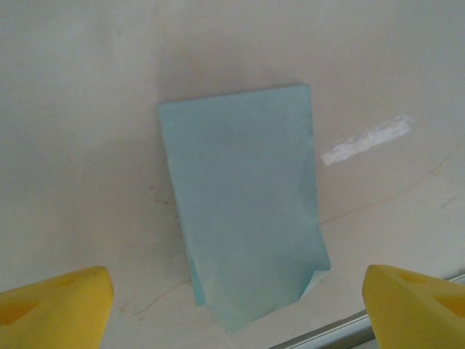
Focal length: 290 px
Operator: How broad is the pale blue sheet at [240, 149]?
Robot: 5.3 cm
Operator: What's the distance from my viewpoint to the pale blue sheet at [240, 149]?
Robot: 10.1 cm
